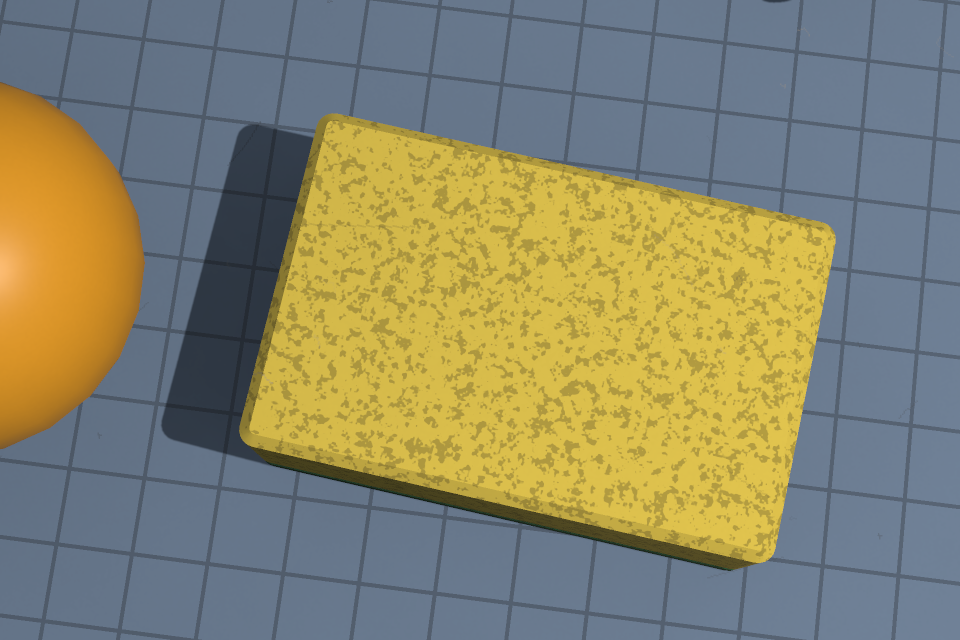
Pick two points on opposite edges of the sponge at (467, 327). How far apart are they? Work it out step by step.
Actual size ≈ 9.4 cm
Edge pixels: (276, 285), (803, 402)
Size in pixels = sqrt((803 - 276)^2 + (402 - 285)^2) = 540 px
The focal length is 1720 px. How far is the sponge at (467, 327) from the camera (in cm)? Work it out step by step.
Depth = focal length * actual size / size in pixels = 1720 * 9.4 / 540 = 29.9 cm
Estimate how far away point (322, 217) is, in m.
0.305
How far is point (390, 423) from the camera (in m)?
0.298
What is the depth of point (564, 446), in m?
0.298
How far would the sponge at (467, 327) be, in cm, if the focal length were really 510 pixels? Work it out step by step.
Depth = focal length * actual size / size in pixels = 510 * 9.4 / 540 = 8.9 cm
